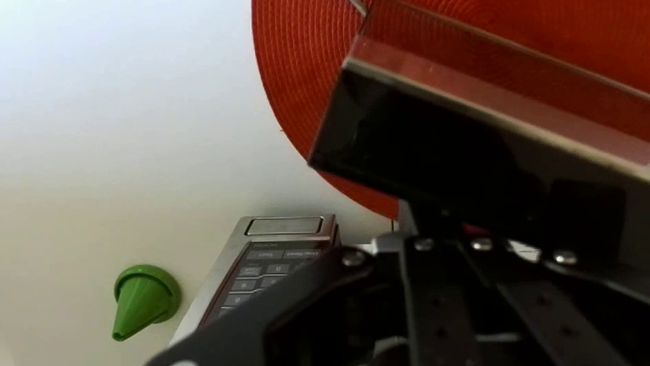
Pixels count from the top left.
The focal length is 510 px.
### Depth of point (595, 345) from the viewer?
It's roughly 8.5 centimetres from the lens.

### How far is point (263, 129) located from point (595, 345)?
The distance is about 39.1 centimetres.

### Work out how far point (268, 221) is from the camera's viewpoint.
Close to 45.4 centimetres.

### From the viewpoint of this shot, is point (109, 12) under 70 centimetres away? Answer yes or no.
Yes

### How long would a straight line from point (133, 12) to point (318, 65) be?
Around 16.1 centimetres.

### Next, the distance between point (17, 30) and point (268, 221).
Around 27.5 centimetres.

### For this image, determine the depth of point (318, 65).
42.2 centimetres.

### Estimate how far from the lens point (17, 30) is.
I'd say 44.4 centimetres.

